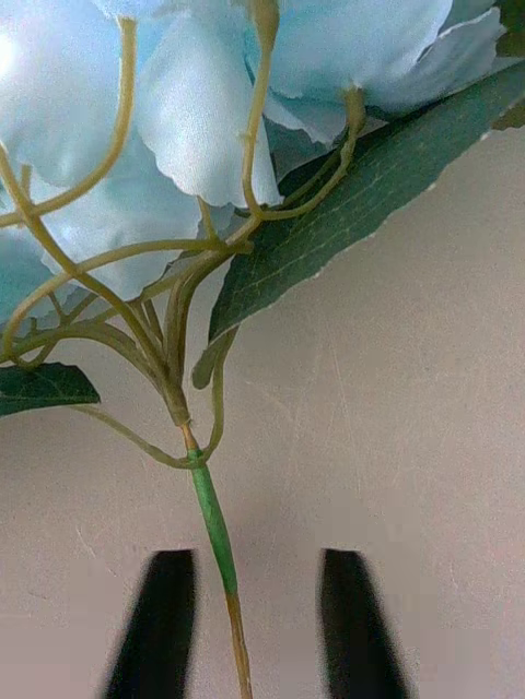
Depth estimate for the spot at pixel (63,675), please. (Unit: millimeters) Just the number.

114

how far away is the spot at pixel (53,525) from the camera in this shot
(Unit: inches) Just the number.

4.7

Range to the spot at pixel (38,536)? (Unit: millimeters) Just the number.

118

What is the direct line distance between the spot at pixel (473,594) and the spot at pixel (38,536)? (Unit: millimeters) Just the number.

122

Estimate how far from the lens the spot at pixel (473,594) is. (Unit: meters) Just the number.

0.118

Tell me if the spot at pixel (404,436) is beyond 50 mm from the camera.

Yes

